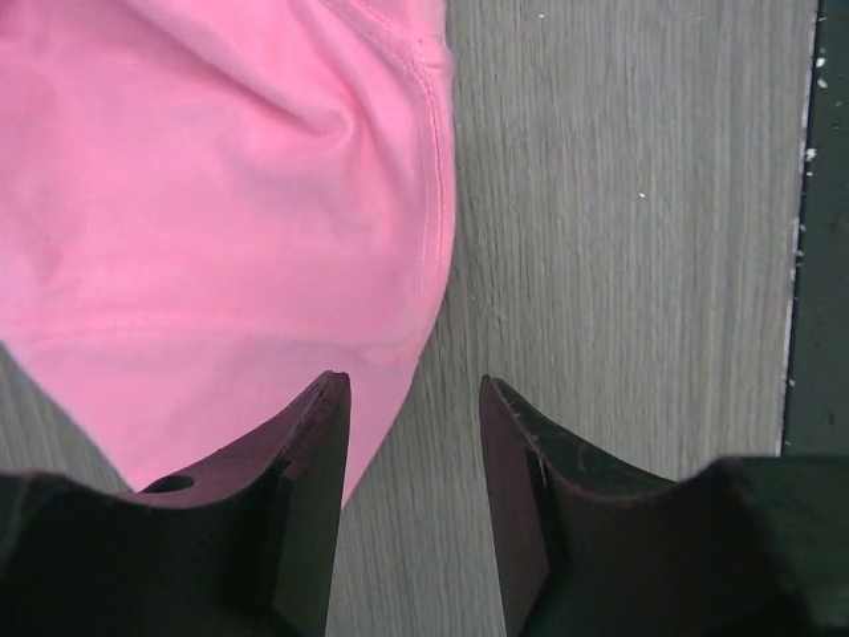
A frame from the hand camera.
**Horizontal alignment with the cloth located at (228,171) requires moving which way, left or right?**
left

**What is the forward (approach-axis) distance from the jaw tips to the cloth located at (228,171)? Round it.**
approx. 9 centimeters

